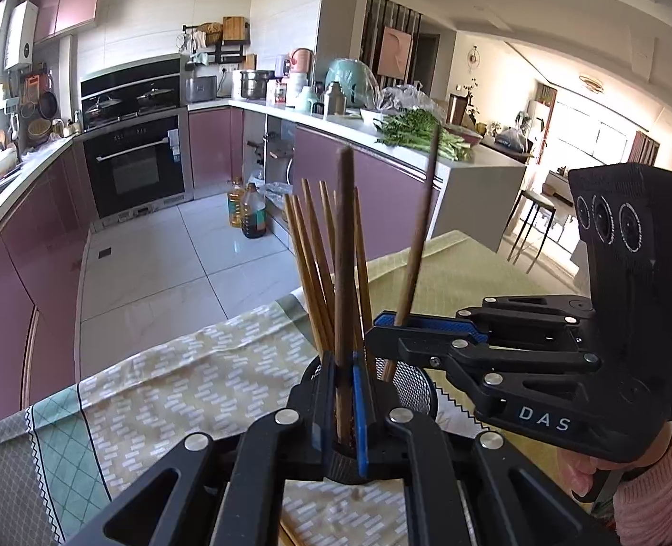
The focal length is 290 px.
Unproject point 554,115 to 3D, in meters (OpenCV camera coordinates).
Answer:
(4.893, -3.644, 4.540)

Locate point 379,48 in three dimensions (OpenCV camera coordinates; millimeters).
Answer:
(504, -2690, 2731)

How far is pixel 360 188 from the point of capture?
3.252ft

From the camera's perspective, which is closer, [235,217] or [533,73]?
[235,217]

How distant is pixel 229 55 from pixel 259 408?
282.5 cm

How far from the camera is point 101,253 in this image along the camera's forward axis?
59.70 inches

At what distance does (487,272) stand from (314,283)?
384 mm

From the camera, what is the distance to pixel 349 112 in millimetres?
1295

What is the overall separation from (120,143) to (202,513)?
2.286 meters

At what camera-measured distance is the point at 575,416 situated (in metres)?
0.062

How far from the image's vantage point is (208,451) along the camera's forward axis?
0.061m

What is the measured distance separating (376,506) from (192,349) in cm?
23.5

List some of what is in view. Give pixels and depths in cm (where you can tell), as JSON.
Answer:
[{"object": "tablecloth", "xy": [186, 391], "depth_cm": 24.4}, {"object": "dark chopstick", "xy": [345, 272], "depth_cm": 11.0}, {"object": "holder", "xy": [415, 386], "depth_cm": 18.7}, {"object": "pink sleeve", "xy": [658, 496]}]

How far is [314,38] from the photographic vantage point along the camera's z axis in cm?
132.6

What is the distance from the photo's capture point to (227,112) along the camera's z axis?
1.882 m

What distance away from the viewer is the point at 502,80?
399.6 centimetres
